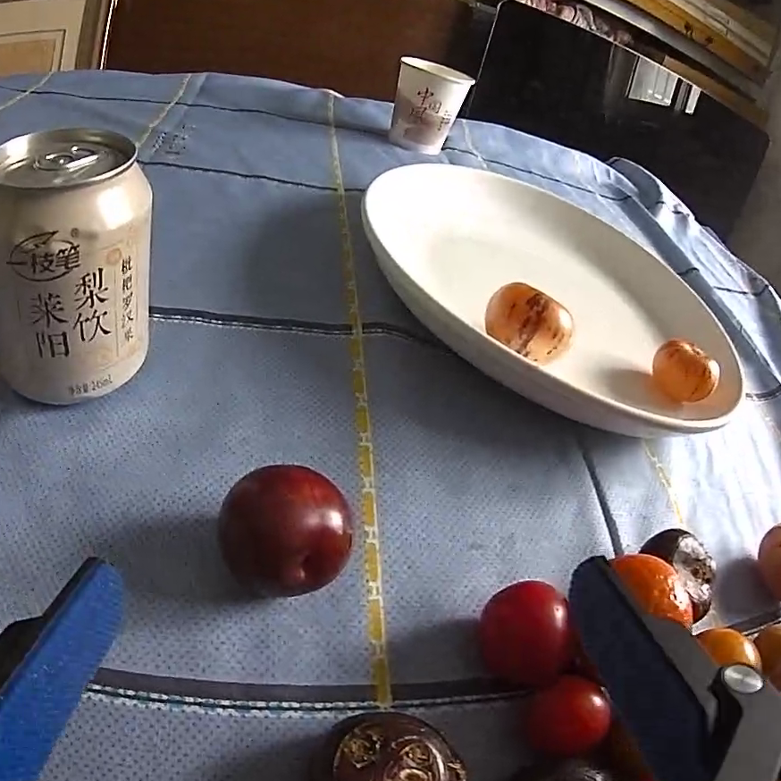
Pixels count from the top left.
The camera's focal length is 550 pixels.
Suppose a toss meant for the paper cup hit the dark red plum instead. Did it go wide to the right or left of the target, as seen by the camera? Format: JSON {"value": "left"}
If pixel size alone were used to judge real size, would that method underestimate or overestimate the paper cup relative to the dark red plum? Format: JSON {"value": "underestimate"}
Using a depth slice that isolates whichever of the dark red plum and the paper cup is nearer, would the slice exclude the paper cup? Format: JSON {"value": "yes"}
If the paper cup were shoved sideways into the dark red plum, which side of the paper cup would take the hit, right or left, as the camera sees it? Format: JSON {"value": "left"}
If the picture were mirrored top-to-bottom, would the dark red plum then sit nearer the top edge than the paper cup? Format: JSON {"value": "yes"}
To drag a selection box from the center of the paper cup to the center of the dark red plum in top-origin pixel coordinates, would the y displacement be positive or negative? Format: JSON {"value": "positive"}
